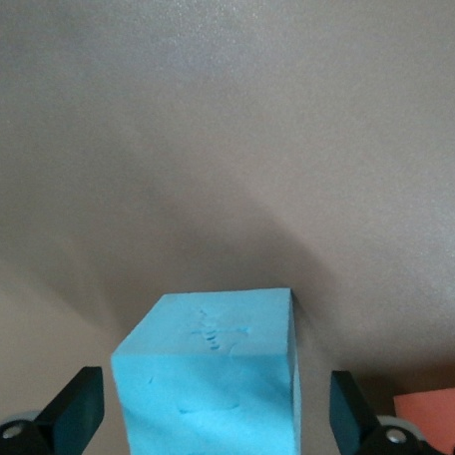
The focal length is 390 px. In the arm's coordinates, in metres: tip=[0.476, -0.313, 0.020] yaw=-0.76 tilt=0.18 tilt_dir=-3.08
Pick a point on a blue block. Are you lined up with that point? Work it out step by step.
Blue block: pixel (206, 369)
Where the gripper would land: (217, 389)
Offset right in the image ≈ 0.002 m
Offset up in the image ≈ 0.028 m
Image right, in the arm's axes = (cos(yaw), sin(yaw)) = (cos(-0.76), sin(-0.76)) = (0.725, -0.689)
Image up, in the arm's axes = (-sin(yaw), cos(yaw)) = (0.689, 0.725)
Move = offset right × image right + offset up × image up = 0.002 × (0.725, -0.689) + 0.028 × (0.689, 0.725) = (0.021, 0.019) m
Goal = tip + move = (0.476, -0.313) + (0.021, 0.019) = (0.497, -0.294) m
Length of the move = √(0.021² + 0.019²) = 0.028 m
Lined up (within 0.02 m)? 0.028 ≥ 0.02, so no
